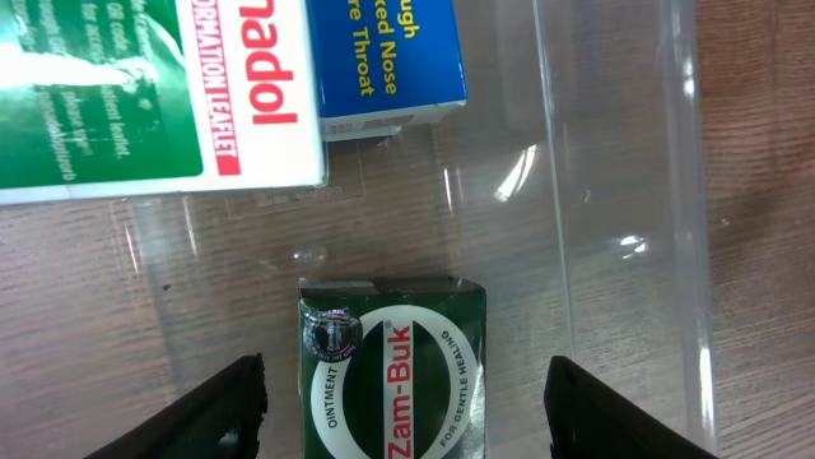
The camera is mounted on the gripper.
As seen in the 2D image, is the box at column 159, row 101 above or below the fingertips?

The box at column 159, row 101 appears above the fingertips in the 2D image.

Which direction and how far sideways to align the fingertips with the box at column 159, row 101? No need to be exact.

0.03m left to line up with the box at column 159, row 101.

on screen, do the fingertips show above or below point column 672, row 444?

In the photo, the fingertips are above point column 672, row 444.

